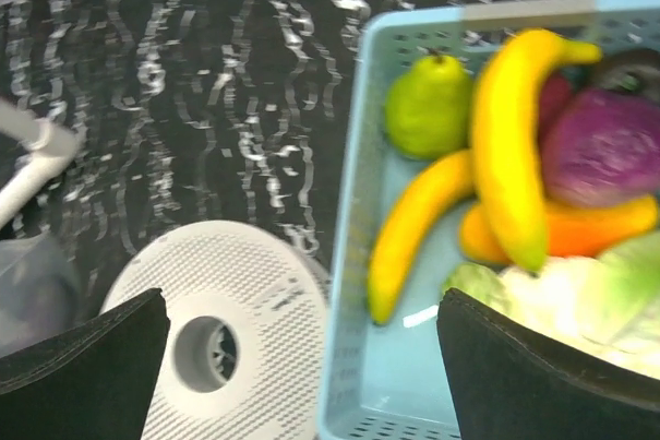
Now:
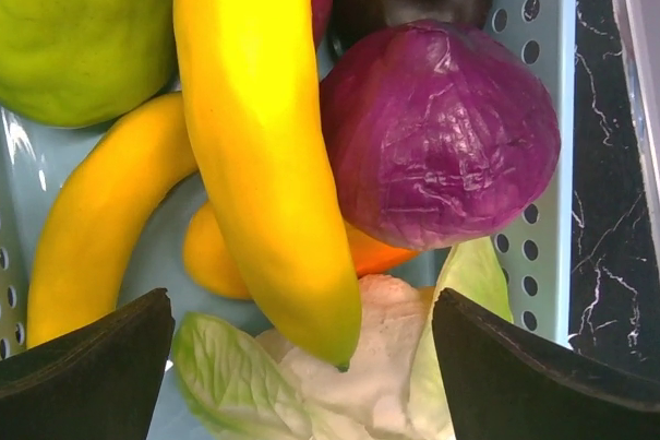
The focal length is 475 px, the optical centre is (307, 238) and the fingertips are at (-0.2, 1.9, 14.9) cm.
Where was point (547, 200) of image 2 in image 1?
out of view
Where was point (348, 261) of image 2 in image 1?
[541, 205]
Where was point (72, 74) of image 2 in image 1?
[427, 126]
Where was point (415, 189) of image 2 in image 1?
[576, 158]
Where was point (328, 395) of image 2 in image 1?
[524, 295]
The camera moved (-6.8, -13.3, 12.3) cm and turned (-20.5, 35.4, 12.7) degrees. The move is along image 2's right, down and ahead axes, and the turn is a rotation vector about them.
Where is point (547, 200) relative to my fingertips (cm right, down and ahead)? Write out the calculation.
Match in image 1: out of view, so can't triangulate
Depth by eye ≈ 17.2 cm
Right of the camera = (x − centre x) × depth ÷ focal length = (547 − 307) × 17.2 ÷ 475 = 8.7 cm
Down from the camera = (y − centre y) × depth ÷ focal length = (200 − 238) × 17.2 ÷ 475 = -1.4 cm
From the fingertips = (right, down, depth) − fingertips = (8.7, -1.4, 17.2) − (-0.2, 1.9, 14.9) = (8.9, -3.3, 2.3) cm
Between the fingers? no
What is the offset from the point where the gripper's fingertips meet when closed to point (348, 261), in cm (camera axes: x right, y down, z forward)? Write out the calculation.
Match in image 1: (541, 205)
Lens distortion: small
Without the rotation = (541, 205) rotated by (20.5, -35.4, -12.7) degrees = (204, 10)
Shift in y = 10 − 261 = -251 px
Pixels from centre = 10 − 238 = -228 px
Depth = (focal length × move down − pixels from centre × move ahead) ÷ shift = (475 × (-13.3) − (-228) × 12.3) ÷ (-251) = (-6317.5 − (-2804.4)) ÷ (-251) = -3513.1 ÷ (-251) = 14.0 cm
Right of the camera = (x − centre x) × depth ÷ focal length = (348 − 307) × 14.0 ÷ 475 = 1.2 cm
Down from the camera = (y − centre y) × depth ÷ focal length = (261 − 238) × 14.0 ÷ 475 = 0.7 cm
From the fingertips = (right, down, depth) − fingertips = (1.2, 0.7, 14.0) − (-0.2, 1.9, 14.9) = (1.4, -1.2, -0.9) cm
Between the fingers? maybe
